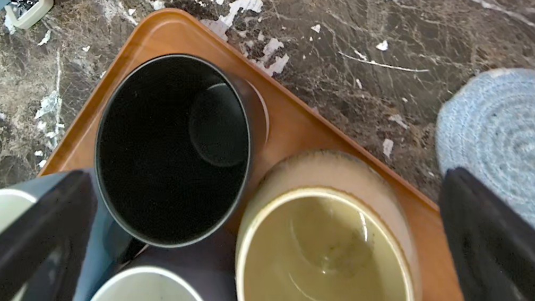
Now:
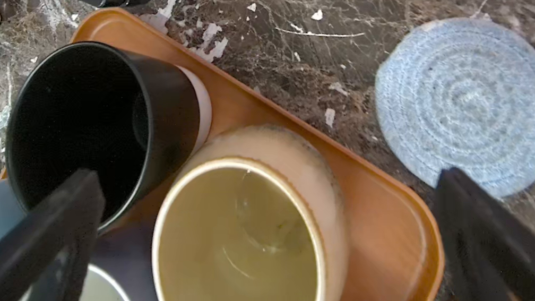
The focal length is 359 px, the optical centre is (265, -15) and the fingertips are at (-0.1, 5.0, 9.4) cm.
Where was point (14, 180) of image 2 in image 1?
[101, 182]
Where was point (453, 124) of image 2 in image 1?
[512, 171]
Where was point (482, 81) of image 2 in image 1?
out of view
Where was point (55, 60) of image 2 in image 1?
[152, 66]
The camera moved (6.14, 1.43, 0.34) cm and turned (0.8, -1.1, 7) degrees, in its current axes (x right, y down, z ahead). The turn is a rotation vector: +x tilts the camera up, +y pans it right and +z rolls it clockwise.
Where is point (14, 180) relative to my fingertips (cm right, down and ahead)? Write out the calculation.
Same point in image 1: (101, 182)
Lens distortion: small
With the camera's turn undone = (101, 182) rotated by (-0.8, 1.1, -7) degrees = (133, 205)
Disparity in x = 133 − 14 = 119 px
Pixels from centre = 133 − 265 = -132 px
Depth = (focal length × move right − pixels from centre × move ahead) / disparity = (359 × 6.14 − (-132) × 0.34) / 119 = (2204.26 − (-44.88)) / 119 = 2249.14 / 119 = 18.9 cm
Right of the camera ≈ -13.3 cm
Down from the camera ≈ 9.7 cm
Offset = (right, down, depth) − fingertips = (-13.3, 9.7, 18.9) − (-0.1, 5.0, 9.4) = (-13.2, 4.7, 9.5) cm
Between the fingers? no
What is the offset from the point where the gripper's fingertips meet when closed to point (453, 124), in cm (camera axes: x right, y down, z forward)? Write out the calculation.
Same point in image 1: (512, 171)
Lens distortion: small
With the camera's turn undone = (512, 171) rotated by (-0.8, 1.1, -7) degrees = (546, 147)
Disparity in x = 546 − 453 = 93 px
Pixels from centre = 546 − 265 = 281 px
Depth = (focal length × move right − pixels from centre × move ahead) / disparity = (359 × 6.14 − 281 × 0.34) / 93 = (2204.26 − 95.54) / 93 = 2108.72 / 93 = 22.7 cm
Right of the camera ≈ 12.0 cm
Down from the camera ≈ 8.2 cm
Offset = (right, down, depth) − fingertips = (12.0, 8.2, 22.7) − (-0.1, 5.0, 9.4) = (12.1, 3.2, 13.3) cm
Between the fingers? no
